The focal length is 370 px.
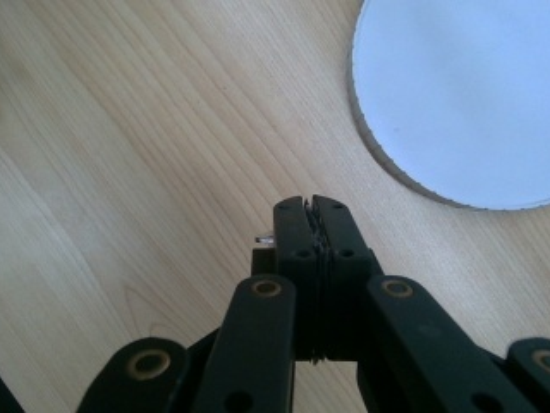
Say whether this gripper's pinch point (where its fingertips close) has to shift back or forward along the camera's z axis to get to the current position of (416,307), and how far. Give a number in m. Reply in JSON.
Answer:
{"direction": "back", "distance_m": 0.047}

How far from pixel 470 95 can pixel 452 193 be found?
0.057 meters

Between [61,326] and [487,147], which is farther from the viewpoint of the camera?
[61,326]

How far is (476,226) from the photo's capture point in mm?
220

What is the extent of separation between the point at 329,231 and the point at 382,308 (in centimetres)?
2.9

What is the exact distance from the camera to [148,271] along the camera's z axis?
0.230 m

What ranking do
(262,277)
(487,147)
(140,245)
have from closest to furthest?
(262,277), (487,147), (140,245)

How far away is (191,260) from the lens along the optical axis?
0.229 meters

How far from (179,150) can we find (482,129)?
0.177 m

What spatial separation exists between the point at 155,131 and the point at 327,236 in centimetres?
17.3

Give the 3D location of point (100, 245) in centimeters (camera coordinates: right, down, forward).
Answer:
(-10.8, 2.4, 23.2)

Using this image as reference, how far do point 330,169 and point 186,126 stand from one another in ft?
0.302

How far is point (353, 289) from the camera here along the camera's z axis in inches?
3.16

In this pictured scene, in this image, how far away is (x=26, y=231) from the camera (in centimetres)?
23.4

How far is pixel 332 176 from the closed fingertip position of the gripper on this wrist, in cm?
11.8

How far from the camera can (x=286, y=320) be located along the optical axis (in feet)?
0.206

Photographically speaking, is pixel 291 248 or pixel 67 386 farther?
pixel 67 386

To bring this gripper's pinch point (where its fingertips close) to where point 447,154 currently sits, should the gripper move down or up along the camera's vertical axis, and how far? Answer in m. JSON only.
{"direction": "up", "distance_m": 0.036}

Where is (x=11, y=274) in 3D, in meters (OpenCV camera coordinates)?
(-0.166, 0.043, 0.234)

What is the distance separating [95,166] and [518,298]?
26.8cm

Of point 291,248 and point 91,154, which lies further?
point 91,154

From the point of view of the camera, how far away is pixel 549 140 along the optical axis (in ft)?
0.683

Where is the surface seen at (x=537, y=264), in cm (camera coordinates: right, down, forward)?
(15.5, 3.4, 21.8)

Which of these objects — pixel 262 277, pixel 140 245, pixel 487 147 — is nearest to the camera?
pixel 262 277

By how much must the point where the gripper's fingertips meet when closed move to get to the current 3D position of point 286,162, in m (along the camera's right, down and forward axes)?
(-0.002, -0.033, 0.114)

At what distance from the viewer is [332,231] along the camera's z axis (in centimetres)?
9.2

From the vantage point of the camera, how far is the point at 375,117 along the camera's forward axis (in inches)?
8.27
